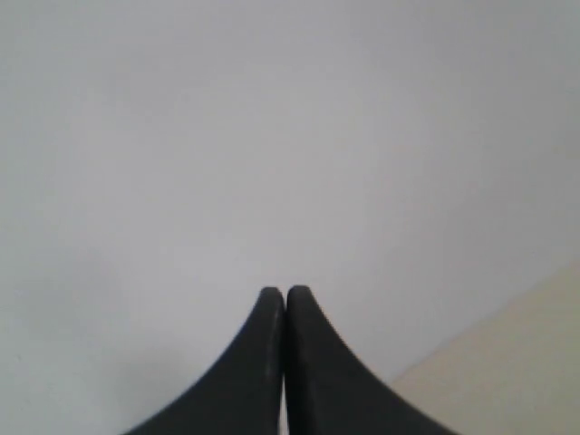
less depth (the spot at pixel column 454, row 394 vs the spot at pixel column 442, row 107) = The spot at pixel column 454, row 394.
spatial distance the spot at pixel column 442, row 107 to the spot at pixel column 341, row 115 = 146 millimetres.
est. distance the spot at pixel column 533, row 273 to the spot at pixel column 252, row 91 = 488 millimetres.
depth to the spot at pixel column 43, row 267 = 661 millimetres.
the spot at pixel column 252, row 91 range from camera = 644 millimetres.
the spot at pixel column 454, row 394 → the spot at pixel column 43, row 267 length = 589 millimetres.
